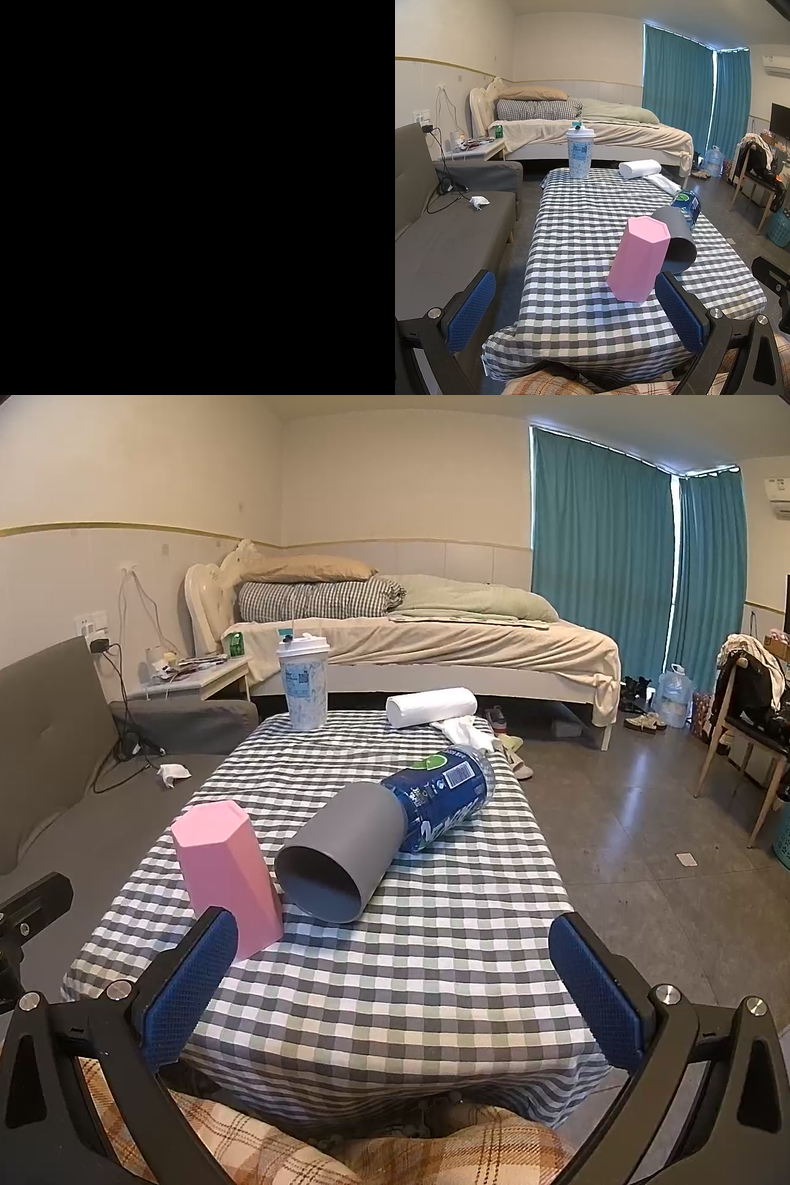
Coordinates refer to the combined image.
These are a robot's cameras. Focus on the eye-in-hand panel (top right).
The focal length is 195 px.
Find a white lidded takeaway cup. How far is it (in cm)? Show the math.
Location: (580, 153)
Opposite edges: (567, 151), (592, 148)
Span in the image = sqrt((592 - 567)^2 + (151 - 148)^2) = 25 px
True span: about 7.1 cm
Distance from the camera = focal length * true span / span in the image = 195 * 7.1 / 25 = 55.4 cm
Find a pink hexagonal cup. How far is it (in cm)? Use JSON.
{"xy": [637, 259], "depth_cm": 19.5}
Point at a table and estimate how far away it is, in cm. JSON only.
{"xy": [582, 316], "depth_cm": 20.6}
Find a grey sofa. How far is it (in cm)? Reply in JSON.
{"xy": [408, 237], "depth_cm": 59.2}
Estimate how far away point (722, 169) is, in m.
2.360
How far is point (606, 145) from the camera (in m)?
1.601
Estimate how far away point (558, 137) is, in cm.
159.8
